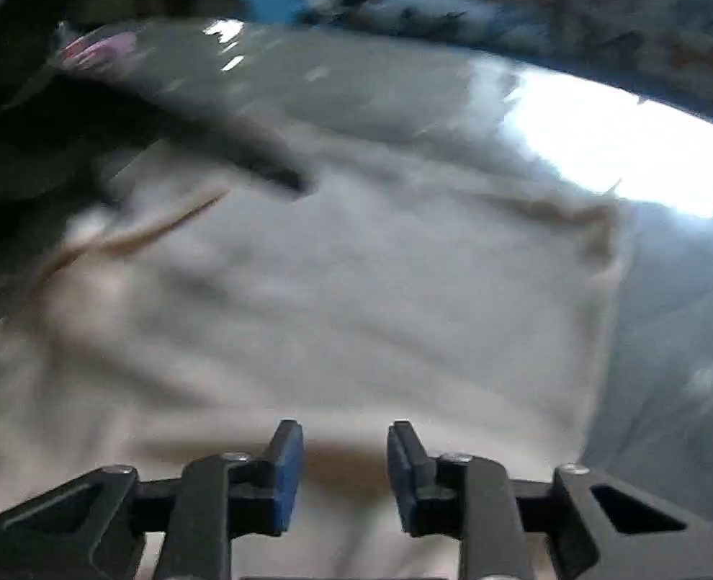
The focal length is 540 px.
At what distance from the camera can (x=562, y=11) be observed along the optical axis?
140.2 cm

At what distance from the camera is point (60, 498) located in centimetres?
7.0

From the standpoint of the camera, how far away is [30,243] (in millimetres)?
186

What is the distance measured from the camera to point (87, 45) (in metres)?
0.555

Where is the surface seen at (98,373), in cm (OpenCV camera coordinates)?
(-12.3, 3.9, 23.2)

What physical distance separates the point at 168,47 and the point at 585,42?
131.9 centimetres

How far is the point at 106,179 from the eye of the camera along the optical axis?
0.677 feet

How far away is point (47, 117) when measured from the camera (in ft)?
0.524

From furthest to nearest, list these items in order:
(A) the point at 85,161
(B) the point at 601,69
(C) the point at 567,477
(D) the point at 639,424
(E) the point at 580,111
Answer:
(B) the point at 601,69 → (E) the point at 580,111 → (D) the point at 639,424 → (A) the point at 85,161 → (C) the point at 567,477

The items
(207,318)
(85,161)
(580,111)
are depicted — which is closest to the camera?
(85,161)

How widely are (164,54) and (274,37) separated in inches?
5.07

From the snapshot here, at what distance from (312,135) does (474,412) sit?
9.89 inches

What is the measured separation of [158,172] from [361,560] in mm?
300

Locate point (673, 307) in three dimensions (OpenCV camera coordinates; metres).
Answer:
(0.174, 0.008, 0.257)

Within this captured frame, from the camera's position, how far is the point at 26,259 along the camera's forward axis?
7.35 inches

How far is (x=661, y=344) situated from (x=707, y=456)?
6.5 centimetres

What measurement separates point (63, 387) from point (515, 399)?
0.684ft

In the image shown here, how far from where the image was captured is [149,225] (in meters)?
0.312

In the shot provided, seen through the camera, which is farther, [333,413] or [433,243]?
[433,243]

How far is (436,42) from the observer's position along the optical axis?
1436 mm

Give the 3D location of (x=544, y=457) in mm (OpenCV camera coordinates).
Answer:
(75, 66, 196)

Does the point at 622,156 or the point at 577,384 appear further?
the point at 622,156

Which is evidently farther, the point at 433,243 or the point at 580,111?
the point at 580,111
